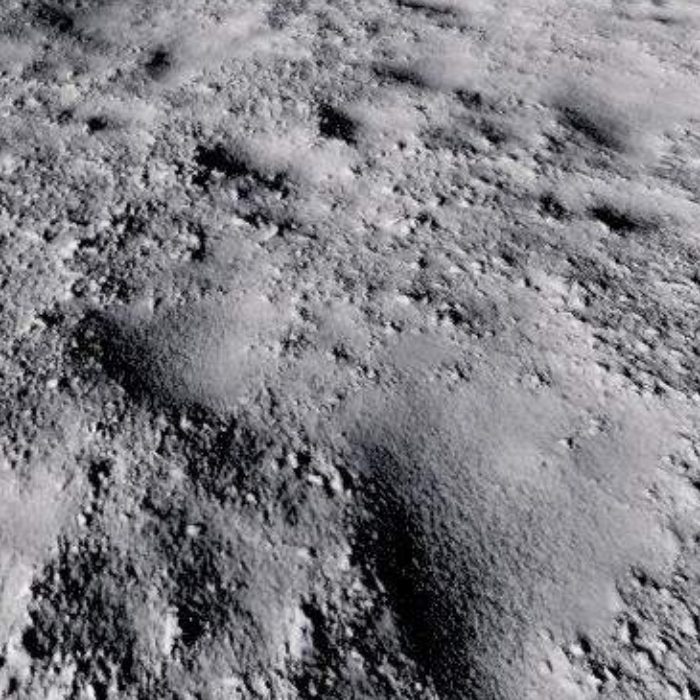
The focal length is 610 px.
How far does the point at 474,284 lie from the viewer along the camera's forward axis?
11.5 feet

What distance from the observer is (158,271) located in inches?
141

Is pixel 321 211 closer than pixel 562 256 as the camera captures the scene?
No

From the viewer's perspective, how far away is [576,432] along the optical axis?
2668mm

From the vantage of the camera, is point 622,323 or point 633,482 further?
point 622,323

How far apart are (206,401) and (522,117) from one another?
3765 millimetres

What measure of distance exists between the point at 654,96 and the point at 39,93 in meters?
5.46

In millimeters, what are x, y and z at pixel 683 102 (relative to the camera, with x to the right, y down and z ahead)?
(2697, -1991, 5250)

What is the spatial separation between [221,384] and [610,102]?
4.28 metres

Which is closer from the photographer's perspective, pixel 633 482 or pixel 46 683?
pixel 46 683

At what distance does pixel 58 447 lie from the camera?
8.30ft

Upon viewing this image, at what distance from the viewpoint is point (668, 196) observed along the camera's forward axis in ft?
13.7

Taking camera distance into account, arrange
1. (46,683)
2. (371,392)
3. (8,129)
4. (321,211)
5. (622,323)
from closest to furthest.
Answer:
(46,683)
(371,392)
(622,323)
(321,211)
(8,129)

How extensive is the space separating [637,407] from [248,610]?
1896 millimetres

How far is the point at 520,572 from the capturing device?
215cm

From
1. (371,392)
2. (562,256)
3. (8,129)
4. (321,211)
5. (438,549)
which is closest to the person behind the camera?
(438,549)

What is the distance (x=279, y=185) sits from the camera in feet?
14.5

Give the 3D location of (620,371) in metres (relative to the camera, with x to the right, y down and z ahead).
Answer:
(1.27, 0.11, 2.97)

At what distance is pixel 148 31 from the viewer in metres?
6.93

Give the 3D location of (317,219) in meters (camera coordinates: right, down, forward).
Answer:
(-0.23, -0.84, 4.07)

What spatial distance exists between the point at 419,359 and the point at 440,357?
11 cm

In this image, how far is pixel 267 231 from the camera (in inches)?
155

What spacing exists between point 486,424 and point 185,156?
332 cm
